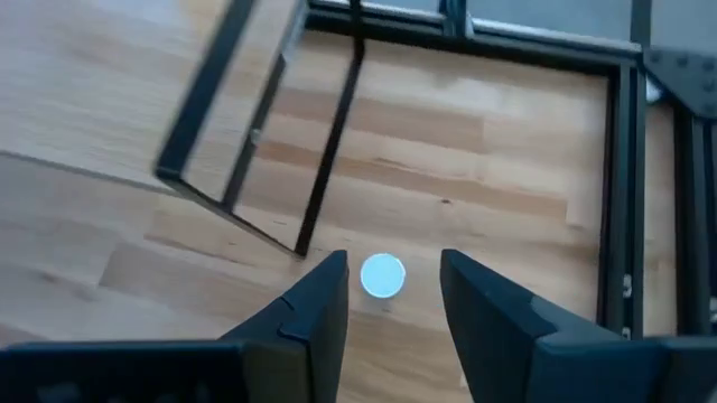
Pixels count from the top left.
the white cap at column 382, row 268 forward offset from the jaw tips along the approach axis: 9 centimetres
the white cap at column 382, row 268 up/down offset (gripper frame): down 6 centimetres
